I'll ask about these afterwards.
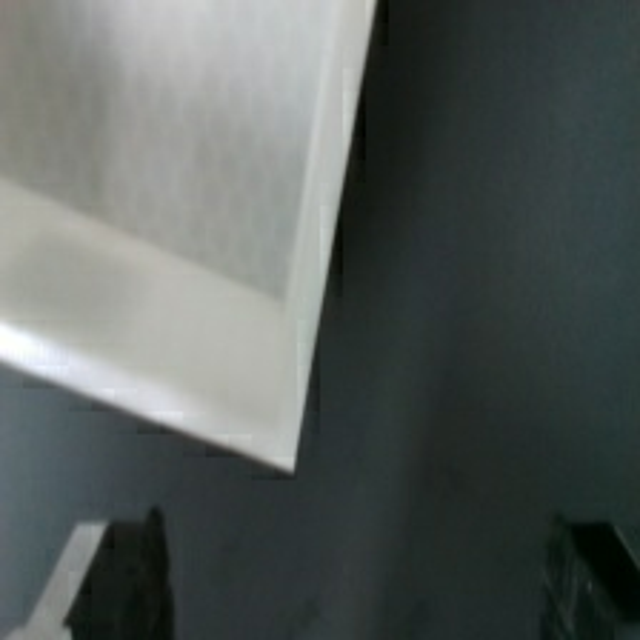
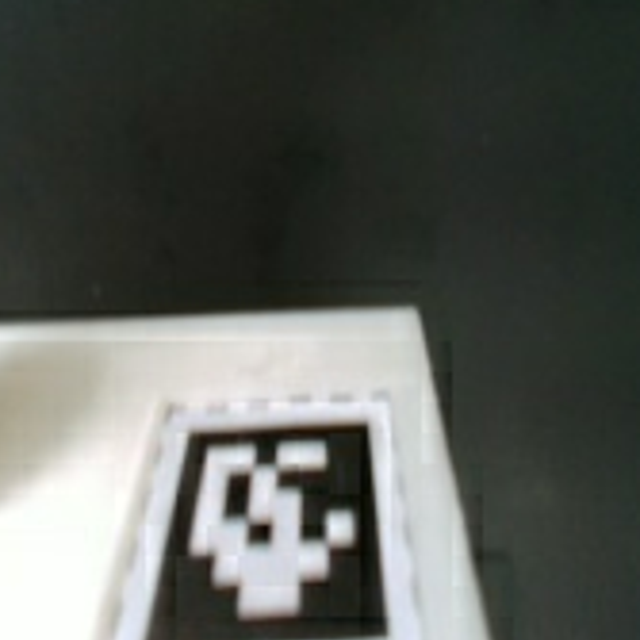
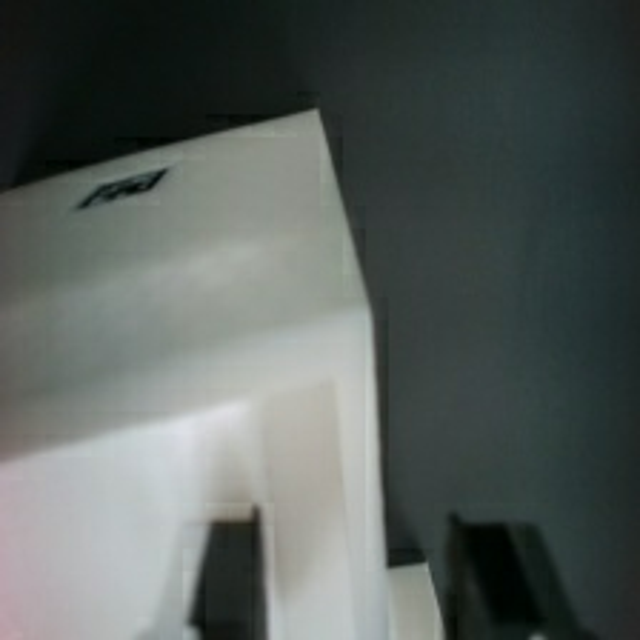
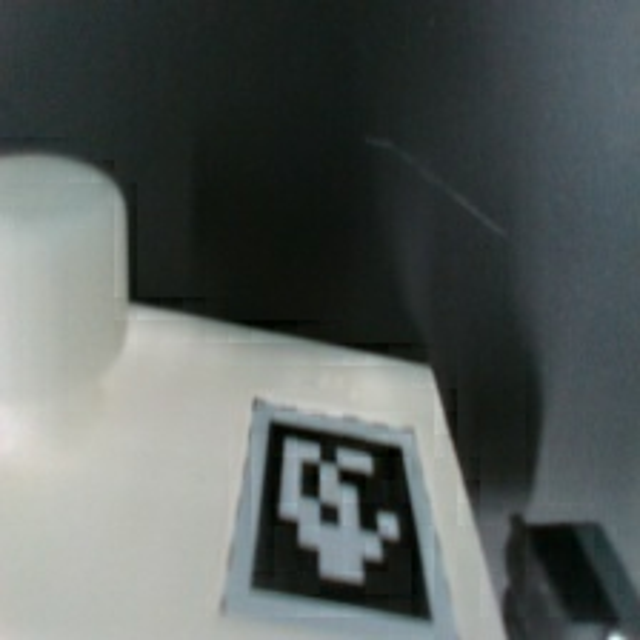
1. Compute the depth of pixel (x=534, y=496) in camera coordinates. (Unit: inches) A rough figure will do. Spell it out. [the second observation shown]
six inches
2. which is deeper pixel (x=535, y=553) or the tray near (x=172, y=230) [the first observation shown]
pixel (x=535, y=553)
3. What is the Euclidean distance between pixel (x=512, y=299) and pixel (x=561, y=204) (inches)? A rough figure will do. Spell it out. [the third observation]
one inch
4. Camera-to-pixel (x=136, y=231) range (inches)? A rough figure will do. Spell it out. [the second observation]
five inches
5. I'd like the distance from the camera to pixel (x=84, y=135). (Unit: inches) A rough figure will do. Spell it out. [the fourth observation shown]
three inches
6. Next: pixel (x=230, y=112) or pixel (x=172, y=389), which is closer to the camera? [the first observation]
pixel (x=172, y=389)
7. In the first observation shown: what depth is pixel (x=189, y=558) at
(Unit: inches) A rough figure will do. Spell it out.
six inches
